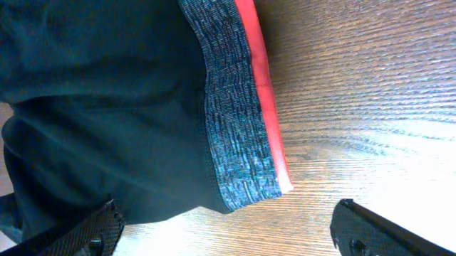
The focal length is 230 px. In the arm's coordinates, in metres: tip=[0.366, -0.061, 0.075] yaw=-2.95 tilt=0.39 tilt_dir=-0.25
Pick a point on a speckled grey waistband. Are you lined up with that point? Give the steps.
Speckled grey waistband: at (229, 93)
Where the gripper would land: (253, 167)
Offset right in the image ≈ -0.018 m
Offset up in the image ≈ 0.041 m
Image right, in the arm's axes = (cos(yaw), sin(yaw)) = (cos(-2.95), sin(-2.95)) = (-0.982, -0.190)
Image up, in the arm's axes = (-sin(yaw), cos(yaw)) = (0.190, -0.982)
Move = offset right × image right + offset up × image up = -0.018 × (-0.982, -0.190) + 0.041 × (0.190, -0.982) = (0.025, -0.037) m
Goal = tip + move = (0.366, -0.061) + (0.025, -0.037) = (0.391, -0.098) m
Length of the move = √(0.025² + (-0.037)²) = 0.045 m
Lined up (within 0.02 m)? 0.045 ≥ 0.02, so no
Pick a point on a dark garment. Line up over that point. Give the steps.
Dark garment: at (133, 128)
Where the gripper would land: (253, 167)
Offset right in the image ≈ -0.104 m
Offset up in the image ≈ 0.008 m
Image right, in the arm's axes = (cos(yaw), sin(yaw)) = (cos(-2.95), sin(-2.95)) = (-0.982, -0.190)
Image up, in the arm's axes = (-sin(yaw), cos(yaw)) = (0.190, -0.982)
Move = offset right × image right + offset up × image up = -0.104 × (-0.982, -0.190) + 0.008 × (0.190, -0.982) = (0.104, 0.012) m
Goal = tip + move = (0.366, -0.061) + (0.104, 0.012) = (0.470, -0.049) m
Length of the move = √(0.104² + 0.012²) = 0.105 m
Lined up before moving (within 0.02 m)? 0.105 ≥ 0.02, so no
